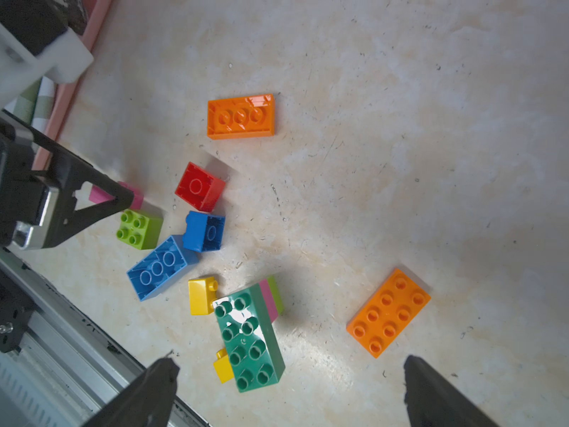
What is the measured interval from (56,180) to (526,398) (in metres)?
0.36

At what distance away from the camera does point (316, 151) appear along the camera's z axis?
214mm

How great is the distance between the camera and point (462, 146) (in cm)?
18.3

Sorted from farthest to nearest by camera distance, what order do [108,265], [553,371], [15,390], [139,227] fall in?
[15,390] → [108,265] → [139,227] → [553,371]

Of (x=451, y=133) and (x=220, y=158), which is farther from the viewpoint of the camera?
(x=220, y=158)

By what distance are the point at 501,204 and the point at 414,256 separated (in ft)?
0.23

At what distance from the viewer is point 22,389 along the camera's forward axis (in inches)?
11.47

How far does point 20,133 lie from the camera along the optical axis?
14.9 cm

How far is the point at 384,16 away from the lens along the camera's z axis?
0.20 m

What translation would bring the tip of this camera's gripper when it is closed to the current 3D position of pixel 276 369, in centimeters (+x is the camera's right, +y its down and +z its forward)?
(-0.9, 4.5, 6.7)

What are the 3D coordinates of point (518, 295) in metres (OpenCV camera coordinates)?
(0.171, 0.056, 0.167)

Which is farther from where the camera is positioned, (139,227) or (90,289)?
(90,289)

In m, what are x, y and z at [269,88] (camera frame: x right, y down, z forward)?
(-0.014, -0.108, 0.230)

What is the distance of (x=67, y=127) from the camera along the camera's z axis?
29.8cm

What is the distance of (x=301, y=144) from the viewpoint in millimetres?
218

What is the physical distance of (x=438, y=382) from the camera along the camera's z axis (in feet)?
0.23

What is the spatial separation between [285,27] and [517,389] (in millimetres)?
332

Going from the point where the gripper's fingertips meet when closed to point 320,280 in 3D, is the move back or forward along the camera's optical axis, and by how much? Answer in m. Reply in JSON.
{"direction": "forward", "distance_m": 0.115}

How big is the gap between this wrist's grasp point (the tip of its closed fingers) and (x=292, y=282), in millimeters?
121

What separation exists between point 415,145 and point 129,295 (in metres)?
0.32

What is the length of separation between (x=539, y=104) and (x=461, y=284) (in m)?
0.13

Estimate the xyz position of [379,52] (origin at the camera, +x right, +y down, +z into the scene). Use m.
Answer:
(0.079, -0.124, 0.204)

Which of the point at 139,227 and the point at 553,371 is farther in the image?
the point at 139,227

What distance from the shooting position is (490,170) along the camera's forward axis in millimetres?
177

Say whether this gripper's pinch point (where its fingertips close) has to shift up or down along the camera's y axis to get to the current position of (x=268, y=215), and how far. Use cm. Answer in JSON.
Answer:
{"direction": "up", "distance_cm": 5.3}

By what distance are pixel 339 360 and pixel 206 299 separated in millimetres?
128

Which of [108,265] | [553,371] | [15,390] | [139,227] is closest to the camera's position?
[553,371]
